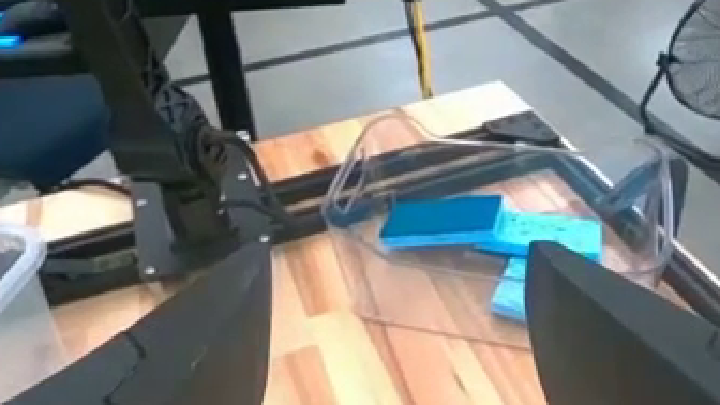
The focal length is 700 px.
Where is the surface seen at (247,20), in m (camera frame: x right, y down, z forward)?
(-0.523, -0.848, 3.167)

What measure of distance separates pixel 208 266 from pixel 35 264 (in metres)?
0.188

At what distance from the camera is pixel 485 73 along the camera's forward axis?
2.589m

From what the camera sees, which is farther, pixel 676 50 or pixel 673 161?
pixel 676 50

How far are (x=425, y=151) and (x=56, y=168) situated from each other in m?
0.904

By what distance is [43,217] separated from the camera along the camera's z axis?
73.3 cm

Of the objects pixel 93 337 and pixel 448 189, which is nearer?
pixel 93 337

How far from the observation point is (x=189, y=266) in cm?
63.2

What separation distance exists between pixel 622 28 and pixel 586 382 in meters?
2.950

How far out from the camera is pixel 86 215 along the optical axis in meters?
0.725

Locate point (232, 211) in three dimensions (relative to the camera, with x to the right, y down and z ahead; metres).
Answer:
(-0.123, 0.007, 0.667)

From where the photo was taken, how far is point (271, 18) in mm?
3143

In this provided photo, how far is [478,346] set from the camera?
0.562m

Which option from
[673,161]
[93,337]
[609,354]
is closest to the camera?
[609,354]

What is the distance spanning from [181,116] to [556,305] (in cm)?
51.3

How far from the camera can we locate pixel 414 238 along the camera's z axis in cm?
62.2

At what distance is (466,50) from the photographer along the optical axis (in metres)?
2.761

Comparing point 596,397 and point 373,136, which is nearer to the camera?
point 596,397

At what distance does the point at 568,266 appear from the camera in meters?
0.096

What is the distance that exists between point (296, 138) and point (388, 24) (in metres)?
2.301

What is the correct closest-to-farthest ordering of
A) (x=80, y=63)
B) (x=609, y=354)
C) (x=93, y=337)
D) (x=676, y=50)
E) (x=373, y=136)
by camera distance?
(x=609, y=354) → (x=93, y=337) → (x=373, y=136) → (x=80, y=63) → (x=676, y=50)

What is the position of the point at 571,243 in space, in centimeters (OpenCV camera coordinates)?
(18.1, 3.4, 60.6)

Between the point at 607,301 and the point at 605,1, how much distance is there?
10.540 ft
